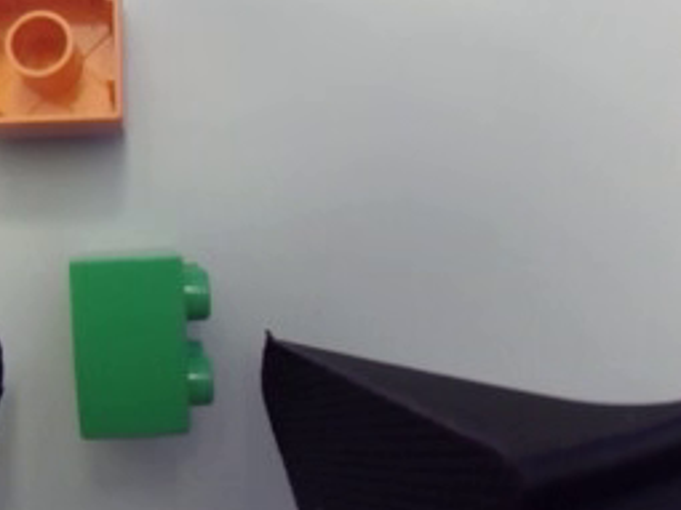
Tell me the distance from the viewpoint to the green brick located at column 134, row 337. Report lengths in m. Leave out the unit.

0.10

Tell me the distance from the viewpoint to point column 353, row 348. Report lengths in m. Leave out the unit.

0.14

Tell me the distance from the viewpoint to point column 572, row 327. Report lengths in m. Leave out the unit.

0.16

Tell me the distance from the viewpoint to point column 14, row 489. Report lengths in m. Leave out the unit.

0.12

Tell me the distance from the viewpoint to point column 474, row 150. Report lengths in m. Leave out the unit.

0.15

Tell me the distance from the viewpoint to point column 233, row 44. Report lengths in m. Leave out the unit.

0.13

